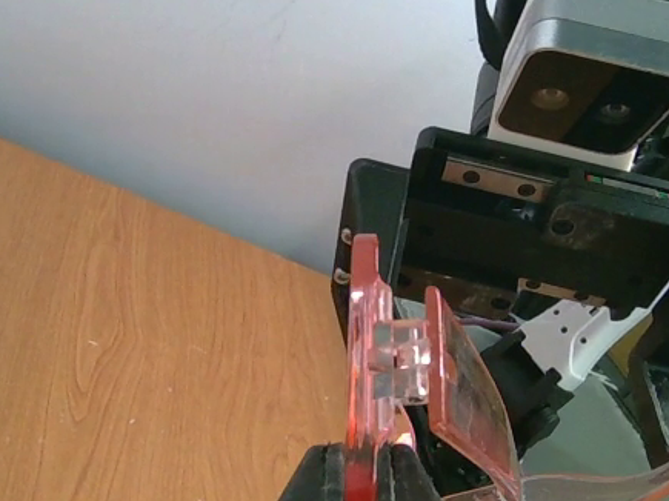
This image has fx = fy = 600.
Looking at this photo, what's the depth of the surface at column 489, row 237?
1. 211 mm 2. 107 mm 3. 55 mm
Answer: 1
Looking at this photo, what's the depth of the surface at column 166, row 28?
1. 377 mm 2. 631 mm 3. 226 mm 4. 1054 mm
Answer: 2
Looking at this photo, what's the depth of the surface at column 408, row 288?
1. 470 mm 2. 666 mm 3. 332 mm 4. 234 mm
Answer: 4
